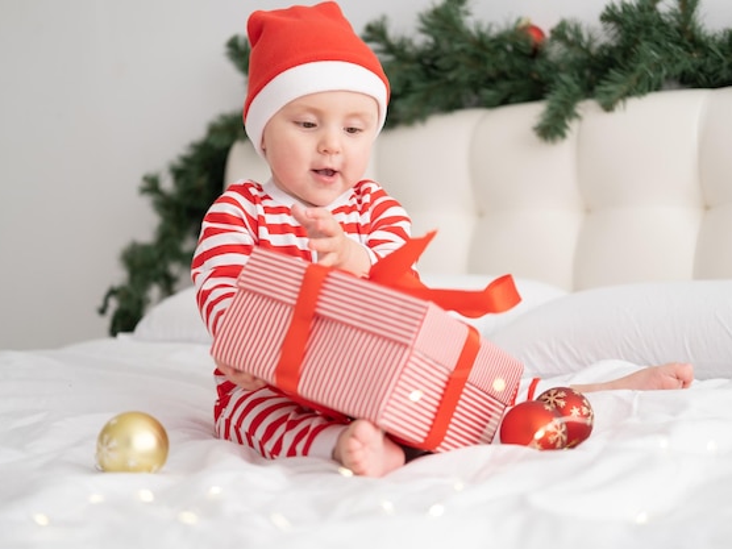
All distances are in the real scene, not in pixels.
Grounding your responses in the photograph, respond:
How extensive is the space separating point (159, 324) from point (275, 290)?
127 centimetres

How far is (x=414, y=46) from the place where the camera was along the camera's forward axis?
2409 millimetres

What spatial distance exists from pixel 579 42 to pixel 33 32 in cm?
202

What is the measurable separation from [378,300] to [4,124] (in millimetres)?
2750

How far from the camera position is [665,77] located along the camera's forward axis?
2.05 meters

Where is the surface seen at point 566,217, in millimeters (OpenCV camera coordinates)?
(477, -134, 2163)

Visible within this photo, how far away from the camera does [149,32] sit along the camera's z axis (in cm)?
306

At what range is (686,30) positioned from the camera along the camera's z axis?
200 cm

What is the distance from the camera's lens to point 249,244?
49.9 inches

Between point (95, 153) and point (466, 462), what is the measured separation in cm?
255

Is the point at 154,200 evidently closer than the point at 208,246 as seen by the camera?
No

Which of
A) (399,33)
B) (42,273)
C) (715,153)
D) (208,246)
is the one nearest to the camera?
(208,246)

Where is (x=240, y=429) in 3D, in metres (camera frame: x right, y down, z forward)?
(-0.16, 0.20, 1.15)

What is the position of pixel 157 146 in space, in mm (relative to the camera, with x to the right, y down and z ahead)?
(-700, -428, 3063)

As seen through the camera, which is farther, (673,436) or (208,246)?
(208,246)

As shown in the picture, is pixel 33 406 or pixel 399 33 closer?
pixel 33 406

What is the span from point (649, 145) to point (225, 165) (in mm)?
1287

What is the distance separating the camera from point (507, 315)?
1.86 metres

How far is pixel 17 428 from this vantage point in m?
1.24

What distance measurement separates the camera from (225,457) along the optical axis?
985 millimetres

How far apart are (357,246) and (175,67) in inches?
82.7

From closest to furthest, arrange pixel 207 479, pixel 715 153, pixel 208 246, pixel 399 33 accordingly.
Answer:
pixel 207 479
pixel 208 246
pixel 715 153
pixel 399 33

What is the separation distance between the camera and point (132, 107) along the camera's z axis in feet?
10.2
